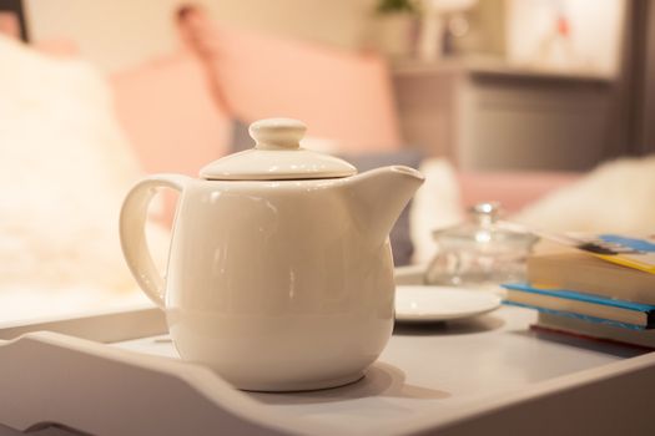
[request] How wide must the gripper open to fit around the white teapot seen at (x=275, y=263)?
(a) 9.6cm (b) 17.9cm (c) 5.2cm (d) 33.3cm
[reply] b
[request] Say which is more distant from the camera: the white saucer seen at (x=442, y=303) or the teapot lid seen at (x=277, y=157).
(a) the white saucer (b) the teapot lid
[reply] a
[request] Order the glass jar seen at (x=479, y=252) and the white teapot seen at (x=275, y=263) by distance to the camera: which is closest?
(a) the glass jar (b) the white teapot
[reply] b
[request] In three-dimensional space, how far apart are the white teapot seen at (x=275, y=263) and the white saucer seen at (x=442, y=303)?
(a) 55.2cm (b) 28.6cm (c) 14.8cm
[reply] b
